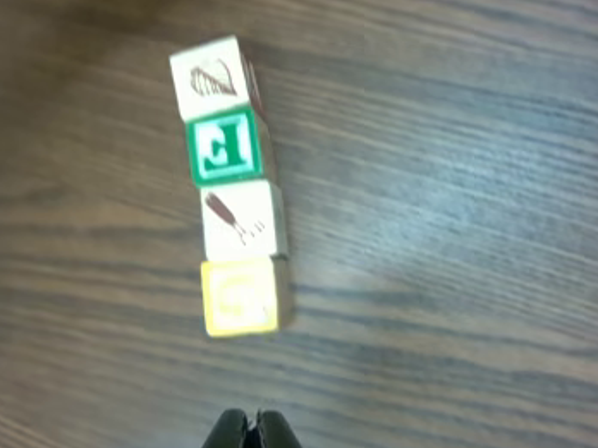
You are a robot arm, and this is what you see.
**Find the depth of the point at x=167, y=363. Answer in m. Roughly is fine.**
Approximately 0.25 meters.

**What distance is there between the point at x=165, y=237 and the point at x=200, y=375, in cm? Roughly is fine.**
Roughly 7 centimeters in a straight line.

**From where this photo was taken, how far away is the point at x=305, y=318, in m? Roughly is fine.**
Maybe 0.25 meters.

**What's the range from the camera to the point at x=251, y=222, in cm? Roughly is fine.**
Looks like 22 centimeters.

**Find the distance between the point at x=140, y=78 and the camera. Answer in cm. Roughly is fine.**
It's roughly 27 centimeters from the lens.

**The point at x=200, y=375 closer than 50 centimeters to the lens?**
Yes.

